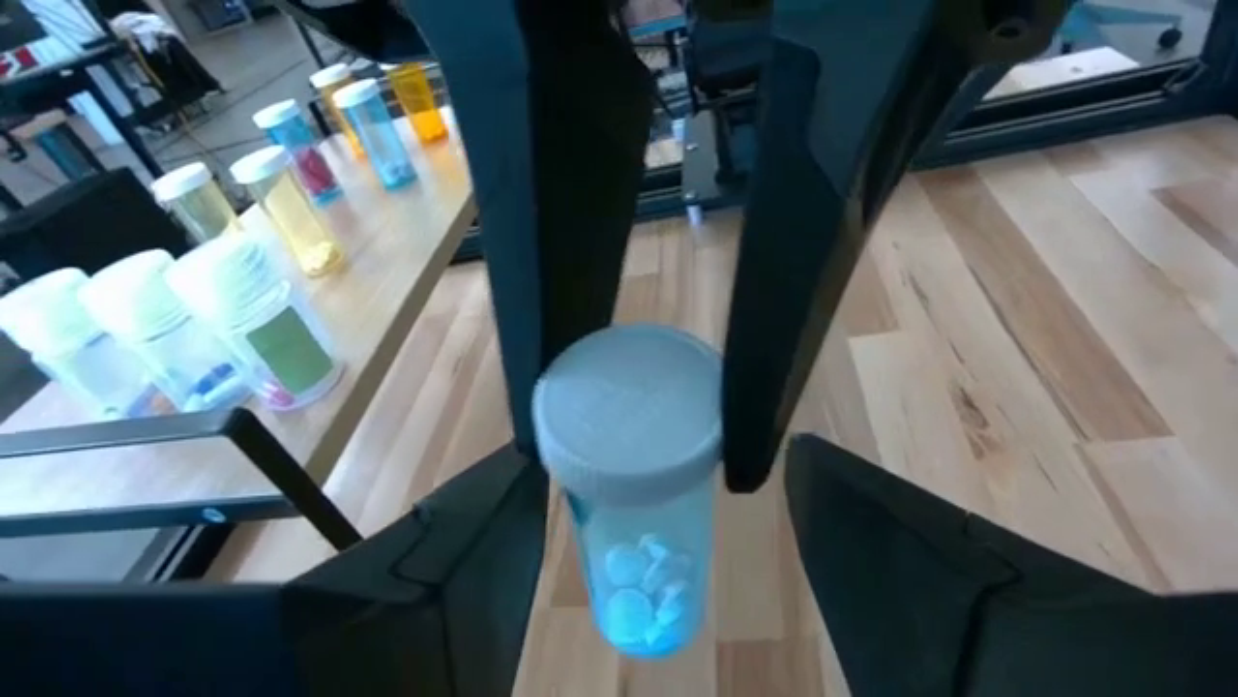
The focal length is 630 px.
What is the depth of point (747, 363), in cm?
8.3
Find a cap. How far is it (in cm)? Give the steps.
Location: (629, 388)
Endpoints: (532, 414), (720, 414)
Apparent size = 720 - 532 = 188 px
Real size ≈ 2.5 cm
Depth = focal length * real size / apparent size = 630 * 2.5 / 188 = 8.4 cm
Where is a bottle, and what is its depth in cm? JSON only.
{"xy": [358, 99], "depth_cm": 36.5}
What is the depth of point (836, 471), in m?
0.088
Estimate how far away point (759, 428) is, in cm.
8.5
